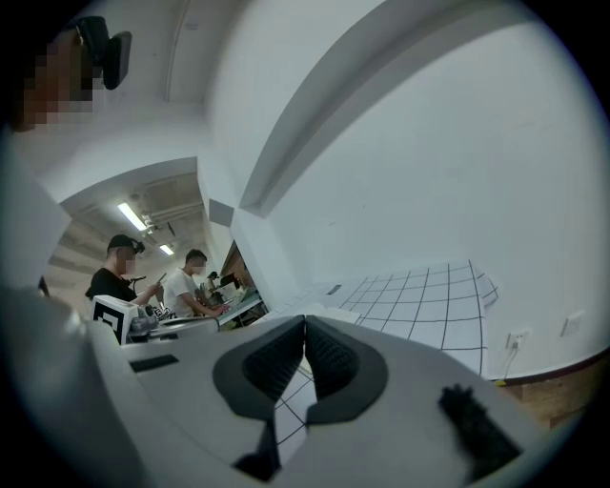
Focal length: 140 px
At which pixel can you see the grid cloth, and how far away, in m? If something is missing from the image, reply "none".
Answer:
[428, 296], 0.29 meters
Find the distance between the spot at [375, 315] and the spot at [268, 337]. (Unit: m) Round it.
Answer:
0.36 meters
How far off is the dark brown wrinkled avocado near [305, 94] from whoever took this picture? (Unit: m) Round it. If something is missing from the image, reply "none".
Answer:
none
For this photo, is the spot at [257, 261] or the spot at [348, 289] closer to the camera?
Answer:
The spot at [348, 289] is closer.
